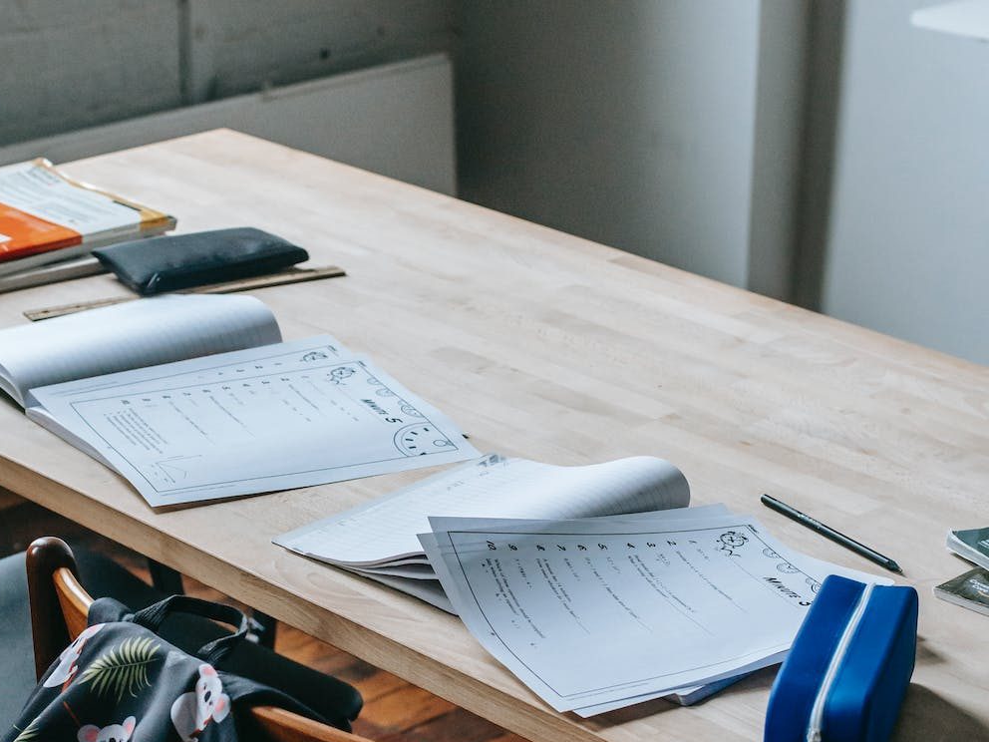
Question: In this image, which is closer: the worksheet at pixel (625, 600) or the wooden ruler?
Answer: The worksheet

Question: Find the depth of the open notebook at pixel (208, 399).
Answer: About 1.70 m

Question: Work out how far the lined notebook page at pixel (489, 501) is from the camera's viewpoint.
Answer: About 1.53 m

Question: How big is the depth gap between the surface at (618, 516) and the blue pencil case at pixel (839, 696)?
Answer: About 0.24 m

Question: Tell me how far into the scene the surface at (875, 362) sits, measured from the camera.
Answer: About 1.79 m

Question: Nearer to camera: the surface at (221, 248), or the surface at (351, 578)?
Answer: The surface at (351, 578)

